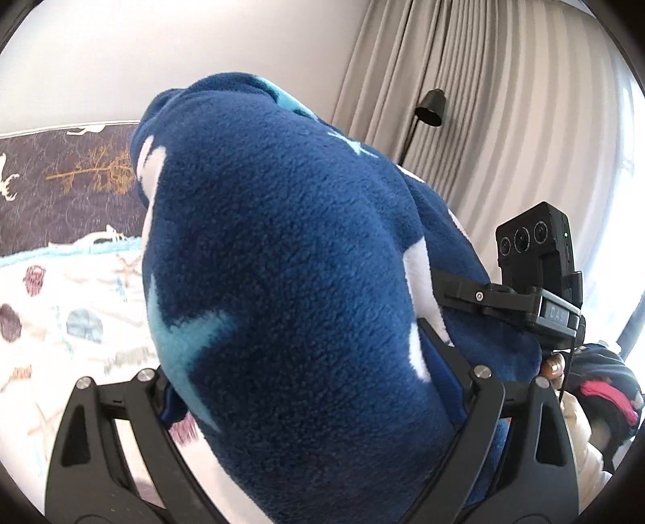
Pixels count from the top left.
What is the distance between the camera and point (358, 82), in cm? 114.9 cm
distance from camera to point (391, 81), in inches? 39.5 in
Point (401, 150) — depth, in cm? 105.3 cm
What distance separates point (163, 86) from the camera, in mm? 690 mm
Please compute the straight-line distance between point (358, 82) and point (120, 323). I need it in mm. 1534 mm
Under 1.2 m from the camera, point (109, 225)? Yes
